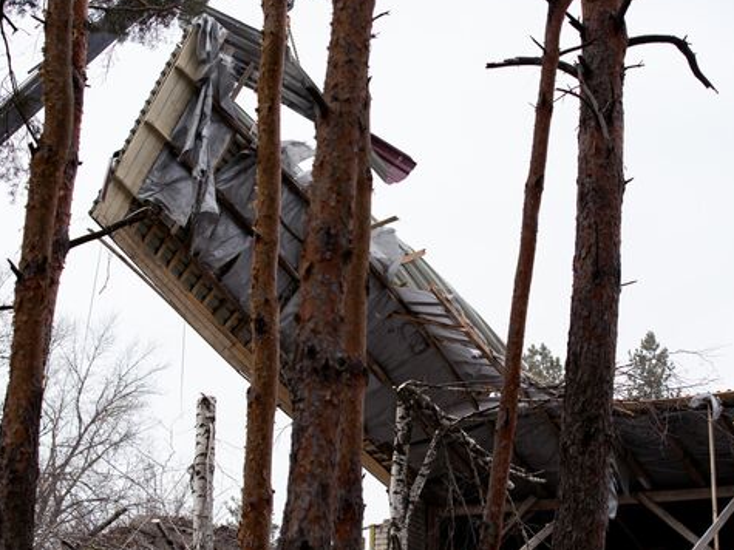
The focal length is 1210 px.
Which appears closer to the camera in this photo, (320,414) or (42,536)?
(320,414)

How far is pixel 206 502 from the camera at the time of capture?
1004cm

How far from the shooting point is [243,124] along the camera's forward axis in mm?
13466

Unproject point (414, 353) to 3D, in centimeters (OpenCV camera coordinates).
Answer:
(61, 100, 1542)

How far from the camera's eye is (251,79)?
45.9ft

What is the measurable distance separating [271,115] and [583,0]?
239 cm

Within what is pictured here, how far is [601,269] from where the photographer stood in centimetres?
749

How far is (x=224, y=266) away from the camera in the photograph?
46.2 ft

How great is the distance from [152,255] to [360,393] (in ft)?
22.4

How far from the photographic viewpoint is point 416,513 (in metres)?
18.2

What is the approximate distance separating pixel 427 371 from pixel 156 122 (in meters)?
4.94

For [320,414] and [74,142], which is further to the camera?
[74,142]

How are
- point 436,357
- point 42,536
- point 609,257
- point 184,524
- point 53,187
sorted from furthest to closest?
point 42,536
point 436,357
point 184,524
point 609,257
point 53,187

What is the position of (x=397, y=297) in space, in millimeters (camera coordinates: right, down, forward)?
(372, 269, 14540)

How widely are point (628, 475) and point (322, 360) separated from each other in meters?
11.3

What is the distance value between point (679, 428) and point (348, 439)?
8.65 m

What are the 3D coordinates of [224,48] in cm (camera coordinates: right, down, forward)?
(-158, -252, 1354)

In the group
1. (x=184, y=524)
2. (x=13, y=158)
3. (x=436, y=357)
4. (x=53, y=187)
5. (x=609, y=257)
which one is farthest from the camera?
(x=436, y=357)

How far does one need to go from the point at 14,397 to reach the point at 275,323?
1.86 m

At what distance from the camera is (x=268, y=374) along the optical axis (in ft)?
22.8

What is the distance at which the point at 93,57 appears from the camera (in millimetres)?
10165

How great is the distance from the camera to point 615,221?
768cm

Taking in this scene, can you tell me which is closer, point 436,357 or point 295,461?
point 295,461
